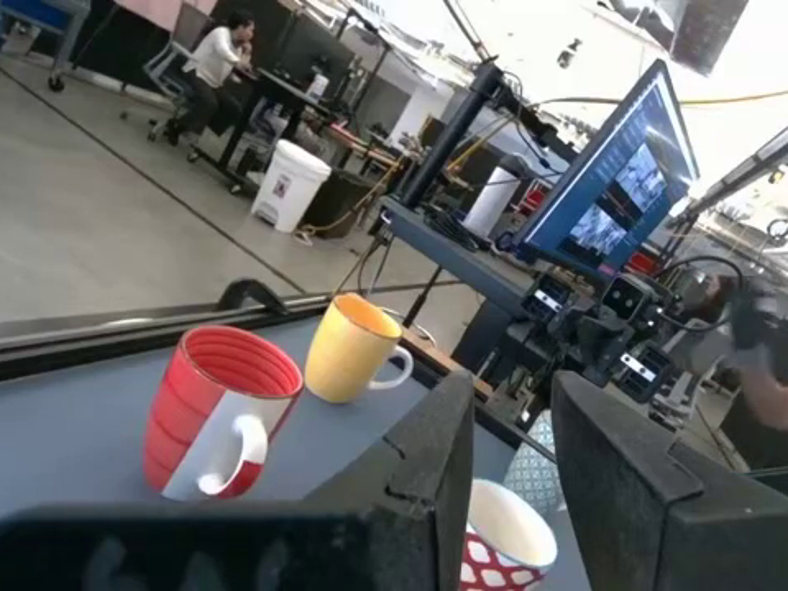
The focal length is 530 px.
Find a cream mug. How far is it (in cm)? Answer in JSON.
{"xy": [353, 347], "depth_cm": 57.0}
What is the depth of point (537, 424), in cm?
73.6
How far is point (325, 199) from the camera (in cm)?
491.8
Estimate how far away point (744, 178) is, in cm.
423.8
